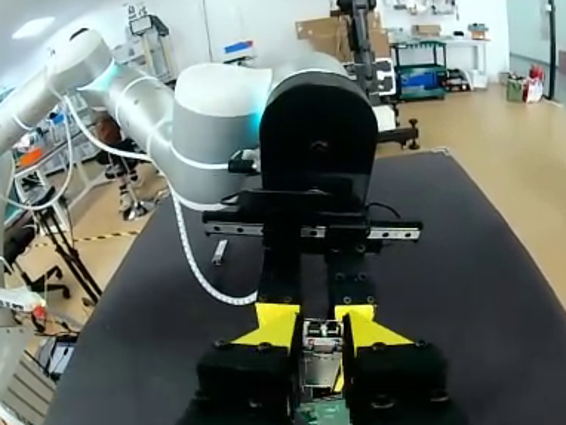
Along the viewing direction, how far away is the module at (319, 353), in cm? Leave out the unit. 11.1
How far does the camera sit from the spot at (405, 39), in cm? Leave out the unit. 314.9
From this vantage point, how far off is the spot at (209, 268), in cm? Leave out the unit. 48.2
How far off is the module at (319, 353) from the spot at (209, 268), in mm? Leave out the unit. 395
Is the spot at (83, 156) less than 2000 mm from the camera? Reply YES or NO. NO
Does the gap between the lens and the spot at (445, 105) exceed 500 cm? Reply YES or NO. NO
